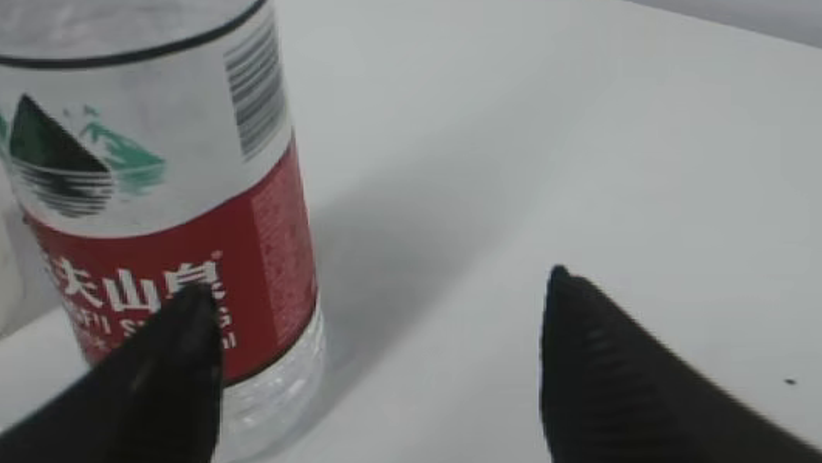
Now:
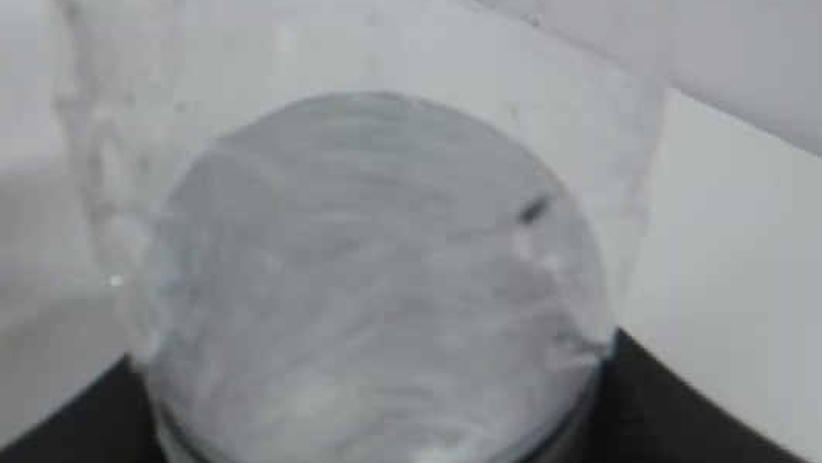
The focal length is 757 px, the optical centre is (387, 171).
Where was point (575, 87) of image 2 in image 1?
out of view
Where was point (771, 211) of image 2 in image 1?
[587, 36]
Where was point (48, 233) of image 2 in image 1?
hidden
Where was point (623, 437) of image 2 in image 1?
on the gripper
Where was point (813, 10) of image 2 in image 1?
out of view
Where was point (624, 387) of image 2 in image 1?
on the gripper
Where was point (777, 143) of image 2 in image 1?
out of view
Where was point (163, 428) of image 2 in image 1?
on the gripper
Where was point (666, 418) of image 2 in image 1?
on the gripper
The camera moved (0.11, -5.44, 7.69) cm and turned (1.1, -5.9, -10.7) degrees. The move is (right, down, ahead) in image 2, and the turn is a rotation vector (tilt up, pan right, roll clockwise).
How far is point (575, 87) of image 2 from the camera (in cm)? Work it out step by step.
In image 1: out of view, so can't triangulate
Depth ≈ 38.2 cm
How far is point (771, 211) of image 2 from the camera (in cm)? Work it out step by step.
In image 1: (587, 36)
Lens distortion: small
Without the rotation = (587, 36) rotated by (-1.1, 5.9, 10.7) degrees = (693, 95)
Disparity in y = 95 − 211 = -116 px
Pixels from centre = 95 − 171 = -76 px
Depth = (focal length × move down − pixels from centre × move ahead) ÷ disparity = (757 × (-5.44) − (-76) × 7.69) ÷ (-116) = (-4118.08 − (-584.44)) ÷ (-116) = -3533.64 ÷ (-116) = 30.5 cm
